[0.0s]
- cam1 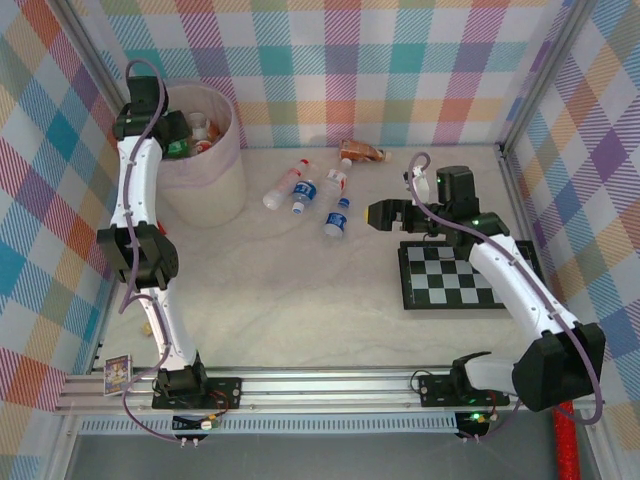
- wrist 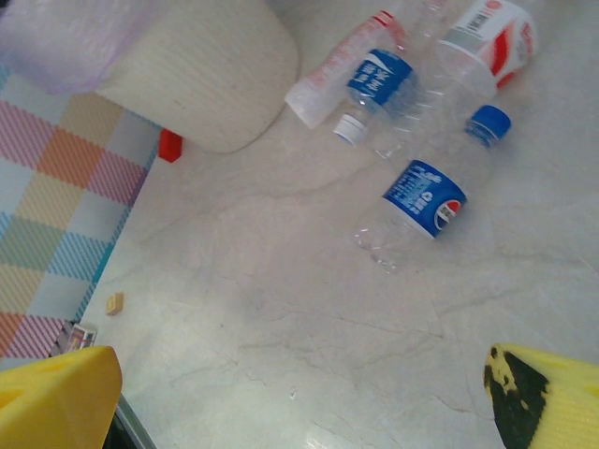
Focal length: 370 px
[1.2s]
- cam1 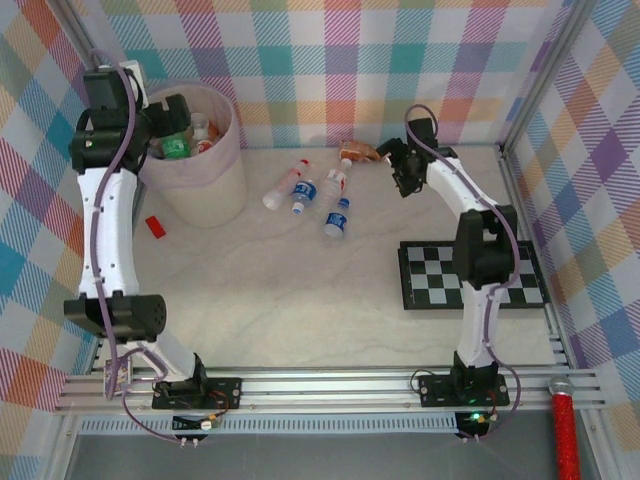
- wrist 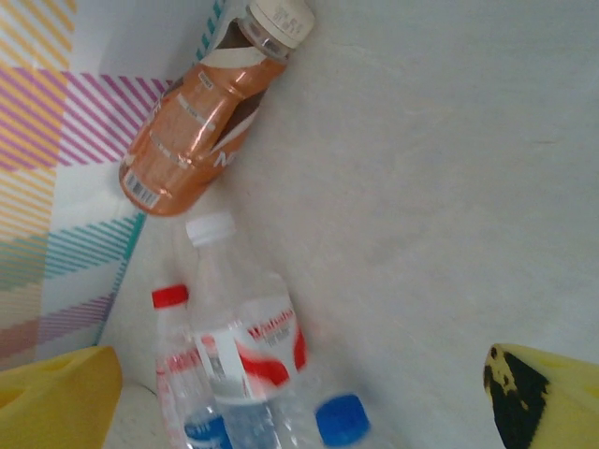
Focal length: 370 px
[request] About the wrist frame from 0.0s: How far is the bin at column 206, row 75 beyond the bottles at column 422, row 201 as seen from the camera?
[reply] 5.6 inches
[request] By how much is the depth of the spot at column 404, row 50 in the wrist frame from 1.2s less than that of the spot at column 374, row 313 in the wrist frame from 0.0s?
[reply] 6.6 inches
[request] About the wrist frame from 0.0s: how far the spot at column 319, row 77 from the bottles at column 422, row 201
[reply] 8.0 inches
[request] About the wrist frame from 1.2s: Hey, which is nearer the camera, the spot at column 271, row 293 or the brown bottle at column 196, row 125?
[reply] the brown bottle at column 196, row 125
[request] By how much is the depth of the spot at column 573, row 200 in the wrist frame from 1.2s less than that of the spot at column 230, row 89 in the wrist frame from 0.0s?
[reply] 12.3 inches
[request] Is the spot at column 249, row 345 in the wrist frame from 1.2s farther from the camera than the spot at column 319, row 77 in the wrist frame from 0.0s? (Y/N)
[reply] N
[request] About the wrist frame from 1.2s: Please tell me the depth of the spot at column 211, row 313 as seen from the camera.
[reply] 9.0 inches
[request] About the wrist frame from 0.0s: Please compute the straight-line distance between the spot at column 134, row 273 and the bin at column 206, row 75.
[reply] 14.7 inches
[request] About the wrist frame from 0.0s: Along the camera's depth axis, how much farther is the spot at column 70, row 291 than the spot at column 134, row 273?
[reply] 4.0 inches
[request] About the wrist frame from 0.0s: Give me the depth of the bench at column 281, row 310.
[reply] 16.1 inches
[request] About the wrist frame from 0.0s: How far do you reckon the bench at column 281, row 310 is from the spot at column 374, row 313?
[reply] 4.5 inches
